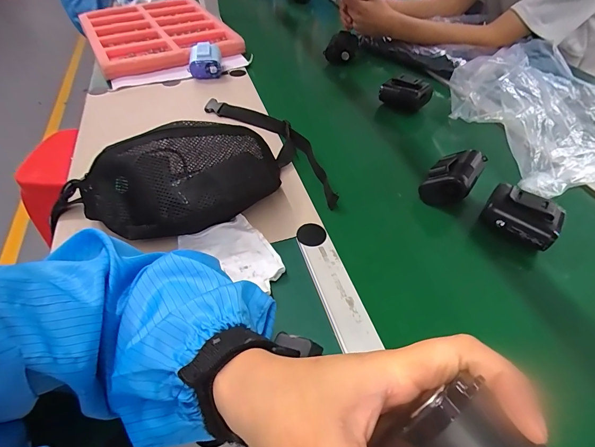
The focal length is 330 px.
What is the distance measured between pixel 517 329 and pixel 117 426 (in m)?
0.453

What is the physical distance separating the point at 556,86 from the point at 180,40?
0.903m

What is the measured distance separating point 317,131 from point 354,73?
224 mm

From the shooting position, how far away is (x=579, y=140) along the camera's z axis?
0.557m

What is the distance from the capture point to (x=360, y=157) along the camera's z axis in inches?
42.36

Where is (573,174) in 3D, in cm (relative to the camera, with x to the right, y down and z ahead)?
(43.0, -7.6, 52.1)

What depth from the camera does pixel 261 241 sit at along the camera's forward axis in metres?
0.422

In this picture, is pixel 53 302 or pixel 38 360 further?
pixel 53 302

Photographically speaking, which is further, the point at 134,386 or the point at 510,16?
the point at 510,16

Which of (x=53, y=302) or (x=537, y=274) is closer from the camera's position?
(x=53, y=302)

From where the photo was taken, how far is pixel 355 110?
97.7 cm

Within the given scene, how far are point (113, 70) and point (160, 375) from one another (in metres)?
0.810

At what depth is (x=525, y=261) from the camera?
0.414m

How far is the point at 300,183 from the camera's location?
508 mm

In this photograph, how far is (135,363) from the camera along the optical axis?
194 mm

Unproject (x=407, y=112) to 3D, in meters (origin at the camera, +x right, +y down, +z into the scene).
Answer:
(0.225, -0.228, 0.686)

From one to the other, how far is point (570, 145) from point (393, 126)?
1.019 ft

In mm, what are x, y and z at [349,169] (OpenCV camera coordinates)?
(175, -182, 1119)

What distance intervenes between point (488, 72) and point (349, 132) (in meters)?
0.411

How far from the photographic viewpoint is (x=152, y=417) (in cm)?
20.5

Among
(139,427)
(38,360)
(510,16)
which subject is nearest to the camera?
(38,360)

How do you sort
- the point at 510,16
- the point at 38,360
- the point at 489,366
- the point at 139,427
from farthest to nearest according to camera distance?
the point at 510,16
the point at 139,427
the point at 38,360
the point at 489,366

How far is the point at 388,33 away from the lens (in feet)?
2.866
